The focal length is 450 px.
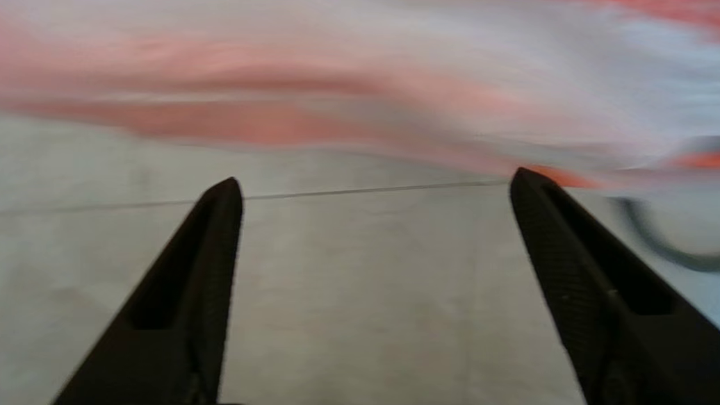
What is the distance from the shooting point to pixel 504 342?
49.4cm

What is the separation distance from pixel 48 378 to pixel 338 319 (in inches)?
11.72

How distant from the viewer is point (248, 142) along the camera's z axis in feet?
1.321

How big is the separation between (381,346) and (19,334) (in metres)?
0.358

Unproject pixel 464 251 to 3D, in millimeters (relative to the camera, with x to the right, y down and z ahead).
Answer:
(104, 49, 458)

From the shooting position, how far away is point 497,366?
50.1 cm

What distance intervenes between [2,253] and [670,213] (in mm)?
653

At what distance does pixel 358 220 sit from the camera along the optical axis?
1.425 feet

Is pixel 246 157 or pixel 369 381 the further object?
pixel 369 381

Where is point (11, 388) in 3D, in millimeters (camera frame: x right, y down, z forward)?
(-350, 187, 435)

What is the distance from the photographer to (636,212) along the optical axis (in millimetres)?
468

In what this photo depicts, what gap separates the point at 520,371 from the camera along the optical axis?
1.662ft

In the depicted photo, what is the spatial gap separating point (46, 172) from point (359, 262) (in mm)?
294

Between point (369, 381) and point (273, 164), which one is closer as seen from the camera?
point (273, 164)

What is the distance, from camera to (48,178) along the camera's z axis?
1.265ft

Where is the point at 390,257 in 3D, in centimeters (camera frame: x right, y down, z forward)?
(3.0, 5.4, 44.9)

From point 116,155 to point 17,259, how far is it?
140 millimetres

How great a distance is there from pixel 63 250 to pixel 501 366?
0.460 metres

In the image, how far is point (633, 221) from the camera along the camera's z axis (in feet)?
1.546

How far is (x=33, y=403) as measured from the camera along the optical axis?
17.39 inches
